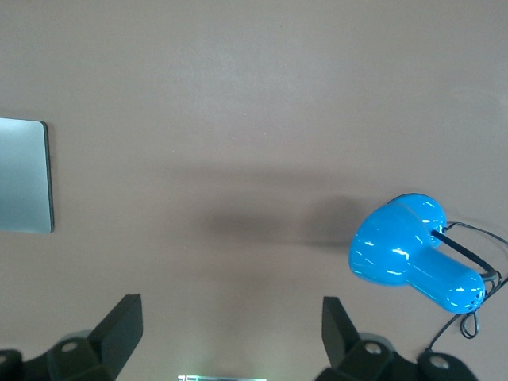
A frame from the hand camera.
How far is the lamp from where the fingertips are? I'd put it at 26.5 centimeters.
